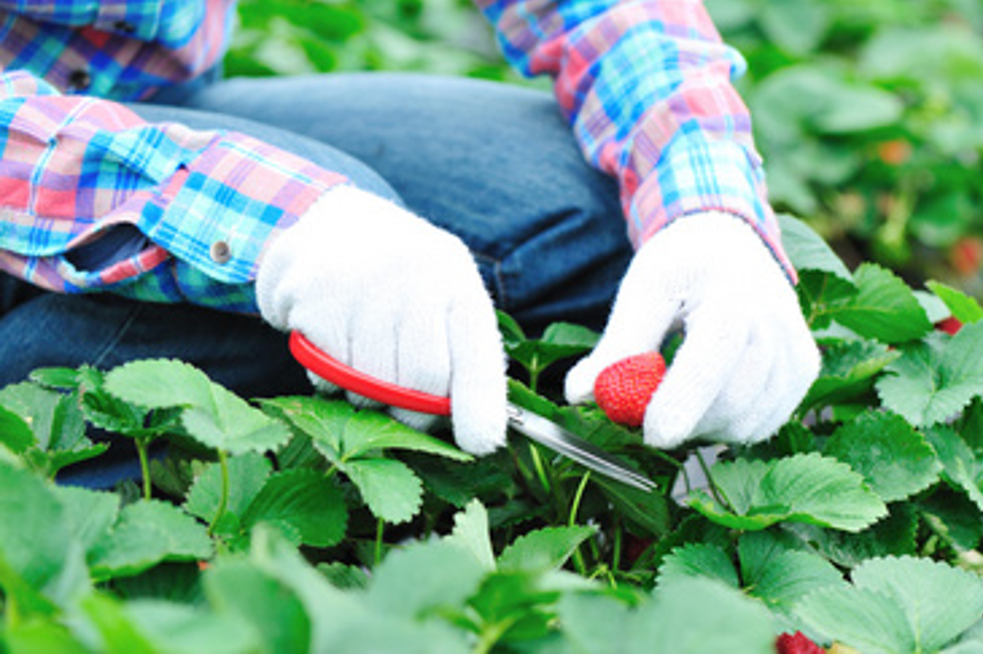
Next: overall length of the pruning shears @ [445, 407].
=> 18 centimetres
how long is the thing, the green strawberry leaf @ [354, 429]
=> 9 centimetres
How far is the metal blade @ [574, 448] from me, looking through this camera?
=> 90 centimetres
Width of the white work glove @ [391, 308] please.
=> 9 centimetres
